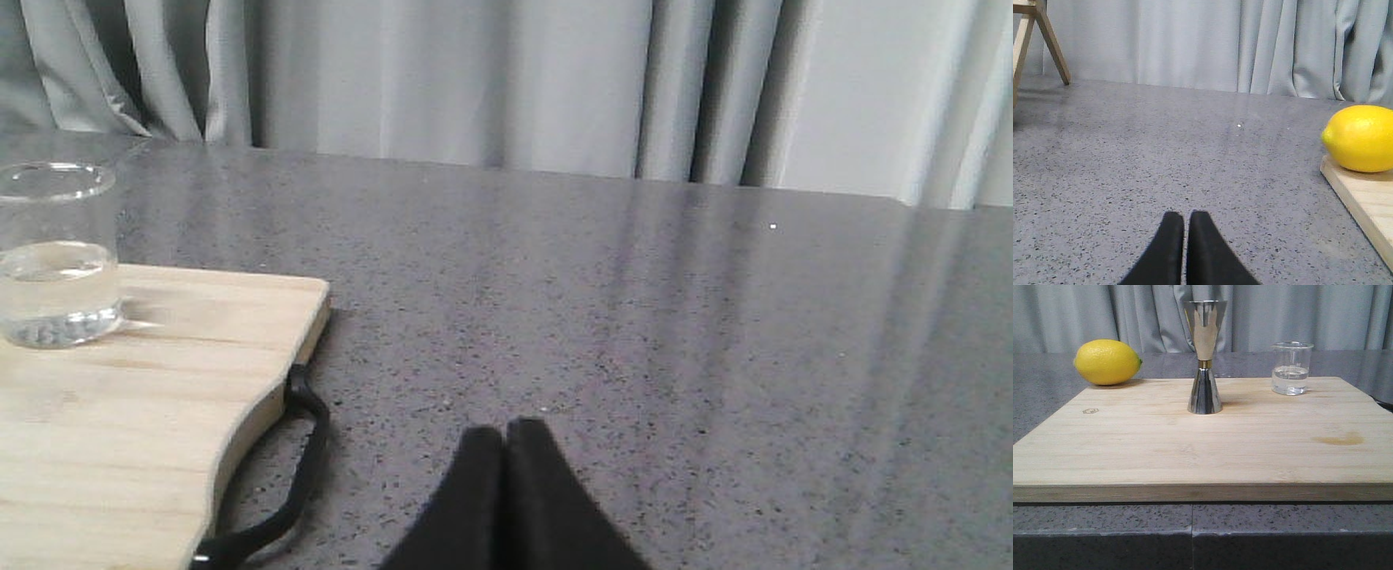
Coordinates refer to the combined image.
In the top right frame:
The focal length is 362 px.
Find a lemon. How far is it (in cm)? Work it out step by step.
Position in the image: (1371, 138)
Opposite edges: (1369, 105), (1369, 172)
Size in the image = 172 - 105 = 67 px
Physical size: about 6.4 cm
Distance = focal length * physical size / size in the image = 362 * 6.4 / 67 = 34.6 cm
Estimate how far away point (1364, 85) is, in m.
0.695
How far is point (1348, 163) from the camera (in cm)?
34.3
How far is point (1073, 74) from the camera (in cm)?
69.9
